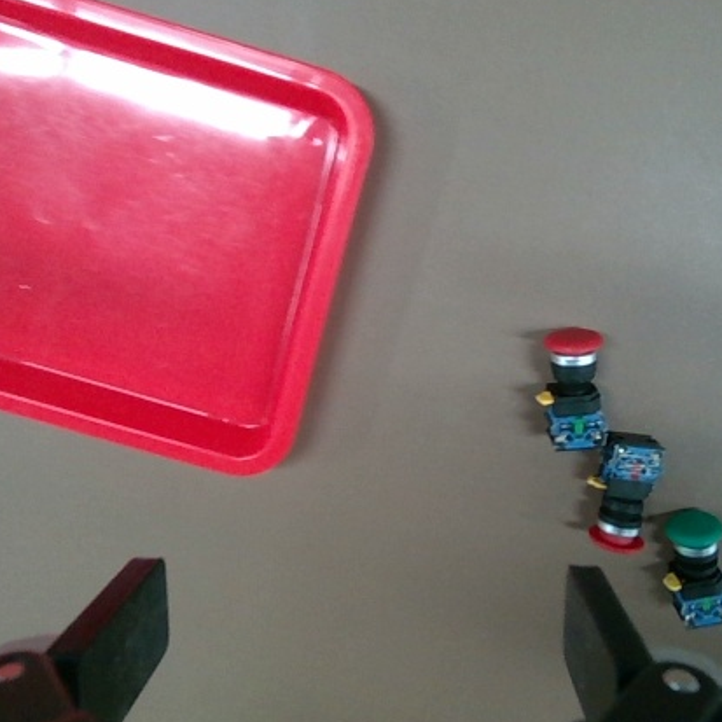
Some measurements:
tool-frame planar end effector move to the red tray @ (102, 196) - Left: 190mm, then up: 136mm.
the red tray forward offset from the fingertips along the tool axis - 288mm.
